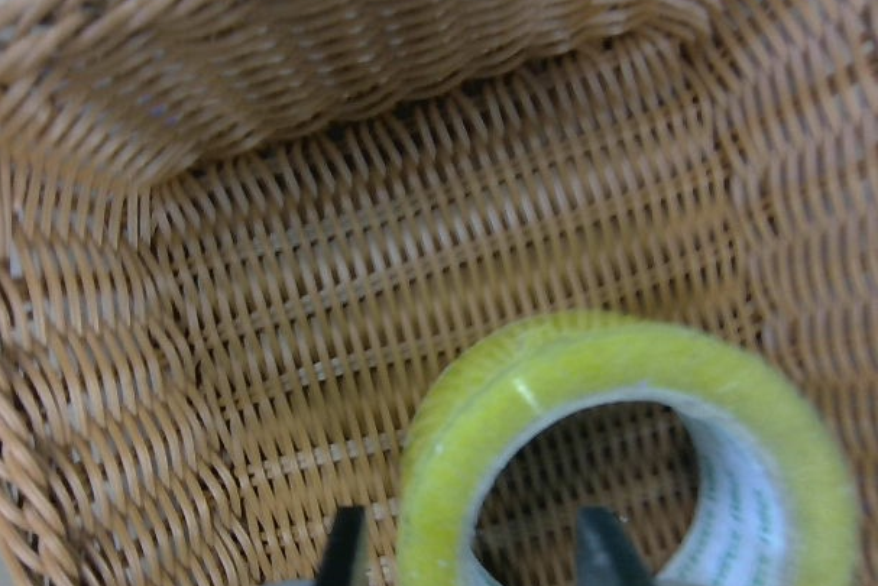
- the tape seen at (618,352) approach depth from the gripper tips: 0.5 centimetres.
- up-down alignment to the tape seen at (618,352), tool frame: 4.6 centimetres up.
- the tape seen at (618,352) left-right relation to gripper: Right.
